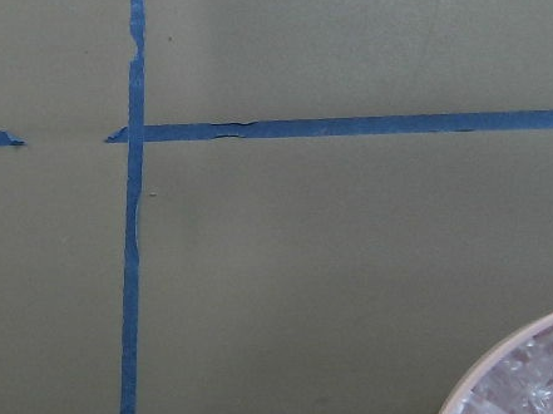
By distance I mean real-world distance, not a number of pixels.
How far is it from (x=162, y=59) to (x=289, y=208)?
0.121 m

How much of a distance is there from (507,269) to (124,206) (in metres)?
0.222

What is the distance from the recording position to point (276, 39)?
0.346 metres

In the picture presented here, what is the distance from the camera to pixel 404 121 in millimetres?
333

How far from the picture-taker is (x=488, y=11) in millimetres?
332

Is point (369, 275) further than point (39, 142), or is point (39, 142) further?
point (39, 142)

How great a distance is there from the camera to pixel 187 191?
34.5 cm

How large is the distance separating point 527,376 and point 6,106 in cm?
33.3

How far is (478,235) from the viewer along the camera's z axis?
0.322 meters

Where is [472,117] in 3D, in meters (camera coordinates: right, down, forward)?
(0.108, -0.050, 0.328)

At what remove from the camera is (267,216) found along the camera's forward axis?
338mm

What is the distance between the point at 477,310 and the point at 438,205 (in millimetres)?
61

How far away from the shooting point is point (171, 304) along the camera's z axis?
341mm

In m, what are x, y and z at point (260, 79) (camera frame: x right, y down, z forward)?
(-0.010, -0.075, 0.345)

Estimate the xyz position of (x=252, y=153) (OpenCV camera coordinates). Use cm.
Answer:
(-1.4, -3.1, 34.2)

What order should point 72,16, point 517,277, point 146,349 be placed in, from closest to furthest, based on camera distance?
point 517,277 → point 146,349 → point 72,16

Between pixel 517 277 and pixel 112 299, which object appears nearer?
pixel 517 277

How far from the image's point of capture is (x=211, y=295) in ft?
1.109

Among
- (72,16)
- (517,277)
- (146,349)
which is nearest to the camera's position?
(517,277)

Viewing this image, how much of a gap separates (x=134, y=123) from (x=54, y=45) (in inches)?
2.95

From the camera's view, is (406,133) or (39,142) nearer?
(406,133)

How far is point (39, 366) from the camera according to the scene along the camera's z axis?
0.348m

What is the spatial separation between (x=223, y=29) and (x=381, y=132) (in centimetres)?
11.3
